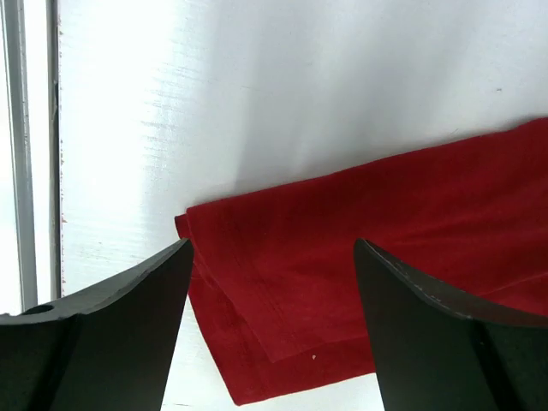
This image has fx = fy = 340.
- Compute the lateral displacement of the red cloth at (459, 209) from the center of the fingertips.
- 10.9 centimeters to the right
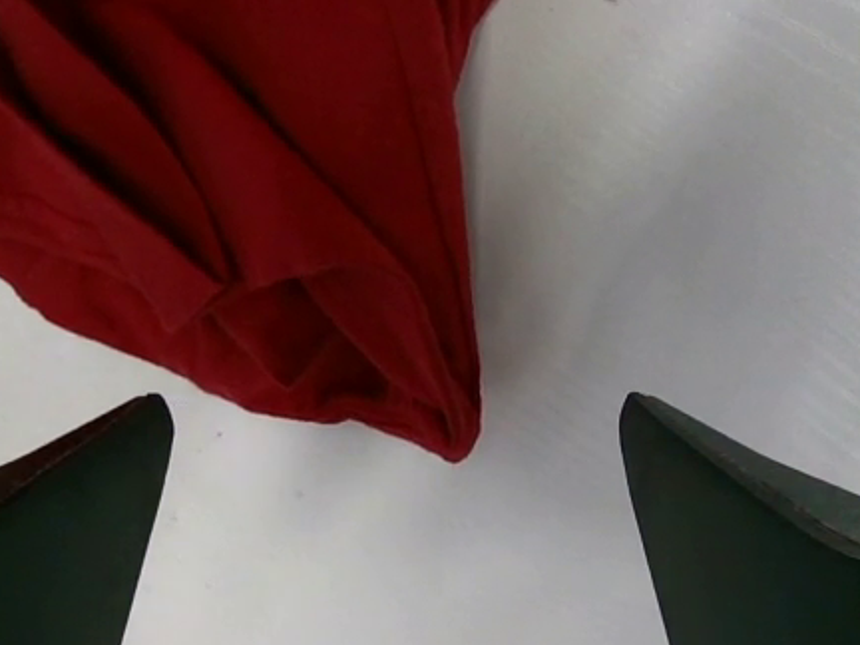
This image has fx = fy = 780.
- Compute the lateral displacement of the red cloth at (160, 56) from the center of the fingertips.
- 5.2 centimeters to the left
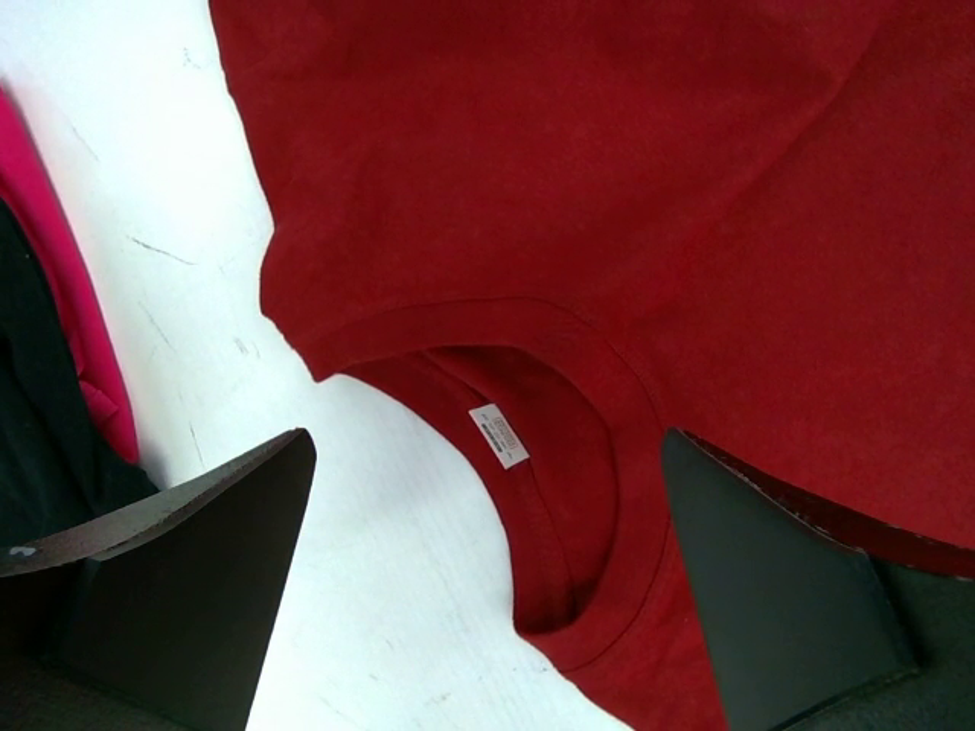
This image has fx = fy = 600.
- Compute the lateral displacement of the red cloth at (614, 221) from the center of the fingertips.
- 4.7 centimeters to the right
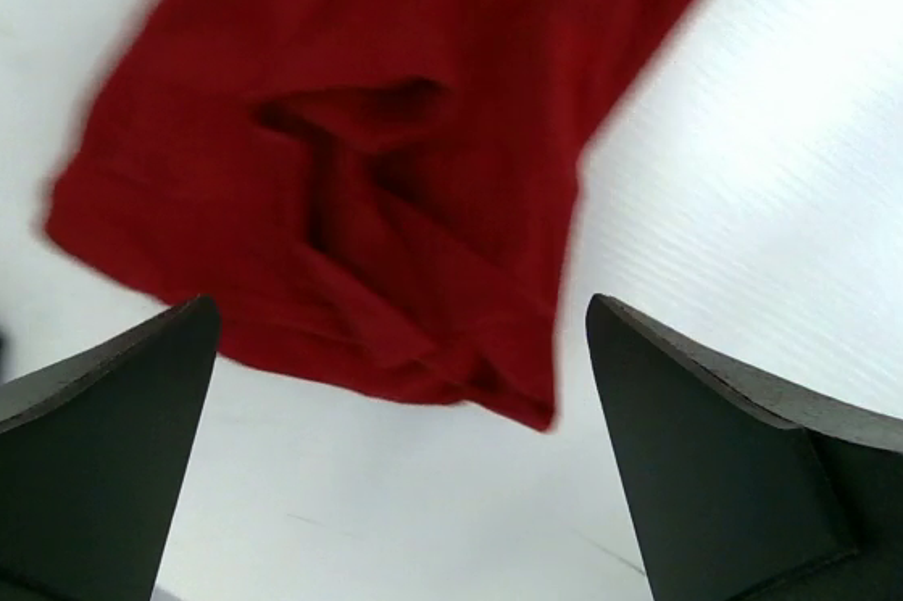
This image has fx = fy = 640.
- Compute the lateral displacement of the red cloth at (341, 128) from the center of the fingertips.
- 1.9 centimeters to the left
